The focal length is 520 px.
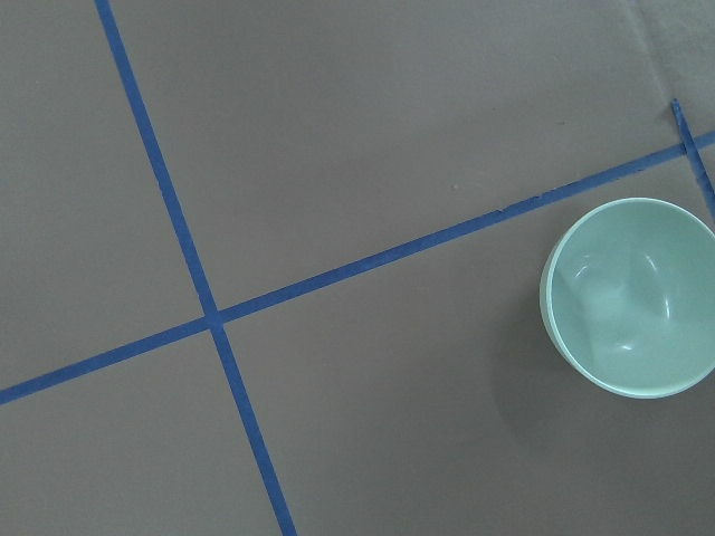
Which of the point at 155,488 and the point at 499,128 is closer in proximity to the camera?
the point at 155,488

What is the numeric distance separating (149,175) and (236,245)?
0.272 feet

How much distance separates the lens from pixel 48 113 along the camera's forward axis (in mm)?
386

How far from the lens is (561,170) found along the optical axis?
40.9cm

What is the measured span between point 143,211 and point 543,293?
296mm

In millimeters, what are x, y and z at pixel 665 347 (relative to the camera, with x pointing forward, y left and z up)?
(387, -230, -57)

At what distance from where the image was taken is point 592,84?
0.416 metres

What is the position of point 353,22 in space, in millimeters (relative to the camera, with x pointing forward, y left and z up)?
(406, 3, 194)

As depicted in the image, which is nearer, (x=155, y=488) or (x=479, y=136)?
(x=155, y=488)

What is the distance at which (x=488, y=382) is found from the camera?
39.3 cm

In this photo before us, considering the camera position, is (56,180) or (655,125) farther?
(655,125)

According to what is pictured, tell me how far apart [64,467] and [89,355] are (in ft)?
0.264

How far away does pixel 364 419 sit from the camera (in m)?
0.385

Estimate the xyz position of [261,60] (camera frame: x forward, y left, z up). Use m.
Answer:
(0.400, 0.074, 0.162)

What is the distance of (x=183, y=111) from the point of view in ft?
1.289

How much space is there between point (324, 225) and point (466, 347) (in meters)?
0.142

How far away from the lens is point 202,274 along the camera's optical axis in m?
0.385

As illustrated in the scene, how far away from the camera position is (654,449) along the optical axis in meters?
0.397

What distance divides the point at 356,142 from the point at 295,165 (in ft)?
0.166

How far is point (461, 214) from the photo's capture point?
40.1 centimetres

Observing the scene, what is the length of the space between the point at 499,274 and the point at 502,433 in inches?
4.74
